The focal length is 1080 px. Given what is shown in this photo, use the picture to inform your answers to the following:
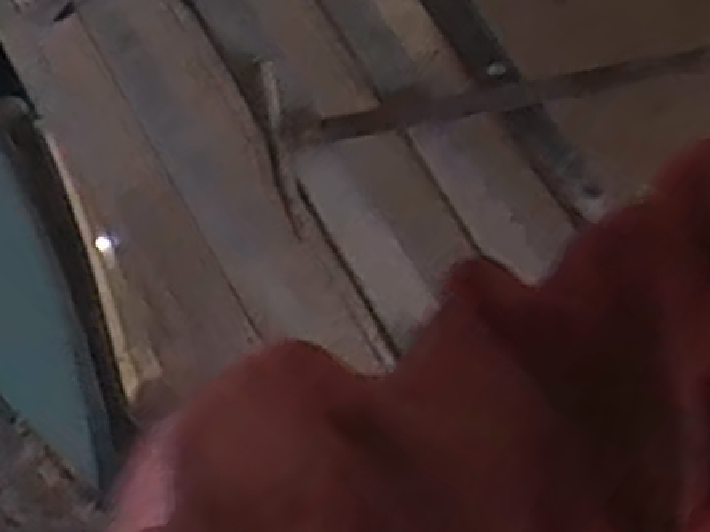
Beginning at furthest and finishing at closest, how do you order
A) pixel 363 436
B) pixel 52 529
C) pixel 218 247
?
pixel 218 247, pixel 52 529, pixel 363 436

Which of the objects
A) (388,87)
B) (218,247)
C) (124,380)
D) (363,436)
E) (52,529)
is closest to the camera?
(363,436)

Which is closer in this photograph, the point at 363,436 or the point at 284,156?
the point at 363,436

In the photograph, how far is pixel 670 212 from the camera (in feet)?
1.03

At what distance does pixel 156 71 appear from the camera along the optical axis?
92.1 centimetres

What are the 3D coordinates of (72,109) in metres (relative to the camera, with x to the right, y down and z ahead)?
(-0.236, -0.131, 0.897)

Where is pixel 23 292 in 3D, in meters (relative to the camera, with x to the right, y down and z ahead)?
(-0.163, 0.013, 0.529)

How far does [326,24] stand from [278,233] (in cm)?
20.6

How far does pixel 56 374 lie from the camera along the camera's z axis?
51.2 centimetres

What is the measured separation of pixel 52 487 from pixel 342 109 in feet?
1.65

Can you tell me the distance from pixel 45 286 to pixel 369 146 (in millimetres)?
406

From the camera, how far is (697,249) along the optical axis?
1.015 ft

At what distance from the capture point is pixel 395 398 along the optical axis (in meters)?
0.29

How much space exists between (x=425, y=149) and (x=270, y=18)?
0.19 m

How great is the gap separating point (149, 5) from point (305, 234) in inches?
10.12

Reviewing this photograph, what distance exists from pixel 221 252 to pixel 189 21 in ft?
0.75

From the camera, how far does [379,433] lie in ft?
0.93

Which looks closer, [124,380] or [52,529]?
[52,529]

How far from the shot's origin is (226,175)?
2.838 ft

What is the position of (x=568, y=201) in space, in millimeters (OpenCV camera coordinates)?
(171, -52, 870)

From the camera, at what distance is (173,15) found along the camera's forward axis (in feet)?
3.08

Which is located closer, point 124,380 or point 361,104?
point 124,380

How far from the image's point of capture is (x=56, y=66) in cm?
91.0
